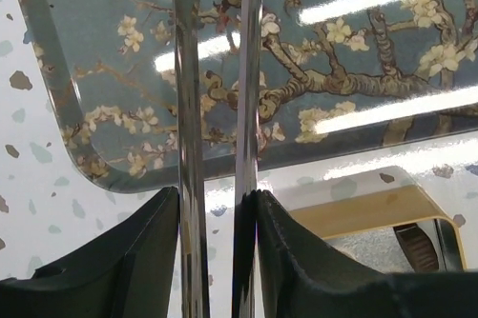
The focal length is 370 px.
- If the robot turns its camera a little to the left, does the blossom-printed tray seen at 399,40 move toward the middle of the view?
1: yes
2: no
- 2
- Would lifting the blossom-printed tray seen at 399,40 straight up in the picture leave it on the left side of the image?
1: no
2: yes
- 1
